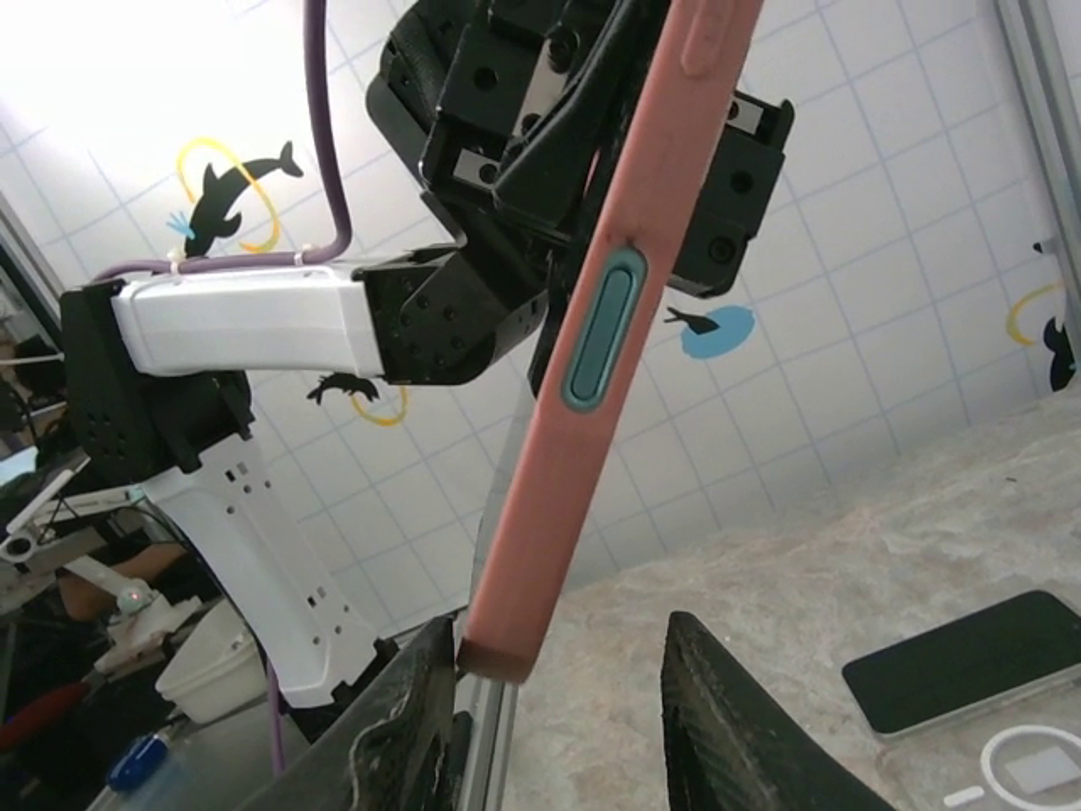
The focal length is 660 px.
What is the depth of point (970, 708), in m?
0.390
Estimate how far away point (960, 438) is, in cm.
67.0
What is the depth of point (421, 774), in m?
0.074
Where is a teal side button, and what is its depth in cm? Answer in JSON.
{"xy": [605, 325], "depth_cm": 8.4}
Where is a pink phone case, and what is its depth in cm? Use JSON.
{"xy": [681, 114], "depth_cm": 8.0}
